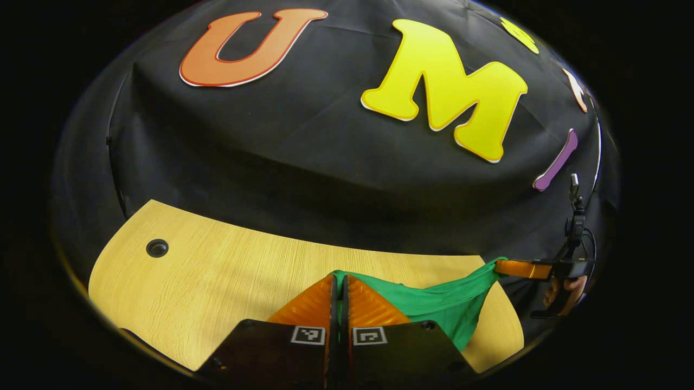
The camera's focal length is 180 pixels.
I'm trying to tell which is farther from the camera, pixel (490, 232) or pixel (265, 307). pixel (490, 232)
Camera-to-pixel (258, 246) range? ~324mm
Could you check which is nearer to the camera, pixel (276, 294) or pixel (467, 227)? pixel (276, 294)
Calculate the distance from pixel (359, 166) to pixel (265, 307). ~329mm
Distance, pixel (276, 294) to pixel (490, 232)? ~658mm
